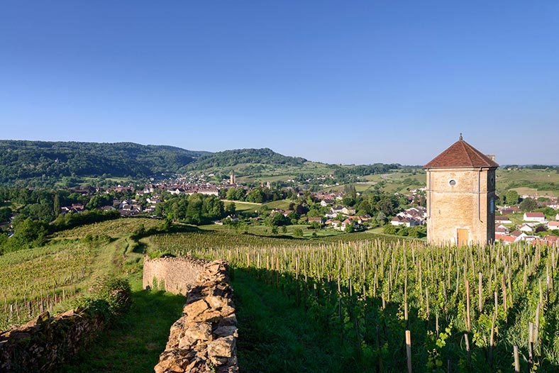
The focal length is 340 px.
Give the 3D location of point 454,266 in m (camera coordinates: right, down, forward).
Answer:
(7.64, 3.52, 14.67)

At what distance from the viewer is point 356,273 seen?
1436 centimetres

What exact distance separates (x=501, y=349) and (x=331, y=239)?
6025cm

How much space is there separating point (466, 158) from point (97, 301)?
68.6ft

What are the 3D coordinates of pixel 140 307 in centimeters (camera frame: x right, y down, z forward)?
(-590, 512, 1421)

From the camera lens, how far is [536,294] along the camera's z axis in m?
9.57

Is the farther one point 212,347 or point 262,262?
point 262,262

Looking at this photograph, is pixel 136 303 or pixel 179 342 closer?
pixel 179 342

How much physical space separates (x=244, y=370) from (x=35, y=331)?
453cm

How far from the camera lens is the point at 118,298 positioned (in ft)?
40.4

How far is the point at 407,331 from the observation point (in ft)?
18.6

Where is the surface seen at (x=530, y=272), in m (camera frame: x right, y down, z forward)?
(9.15, 3.14, 12.21)

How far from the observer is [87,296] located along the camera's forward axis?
13.4 meters

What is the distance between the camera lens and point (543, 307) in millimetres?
8586

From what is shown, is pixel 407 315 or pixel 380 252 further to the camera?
pixel 380 252

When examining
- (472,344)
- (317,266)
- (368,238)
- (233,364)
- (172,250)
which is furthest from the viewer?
(368,238)

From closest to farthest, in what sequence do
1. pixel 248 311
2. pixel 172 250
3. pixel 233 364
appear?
pixel 233 364 → pixel 248 311 → pixel 172 250

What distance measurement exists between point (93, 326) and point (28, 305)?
1089 cm

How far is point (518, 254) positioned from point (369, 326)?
12.0m

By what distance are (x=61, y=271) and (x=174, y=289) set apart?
729 inches

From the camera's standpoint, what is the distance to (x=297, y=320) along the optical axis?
32.7 feet

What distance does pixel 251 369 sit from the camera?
6508 millimetres

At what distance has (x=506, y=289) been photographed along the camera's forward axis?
10672 millimetres
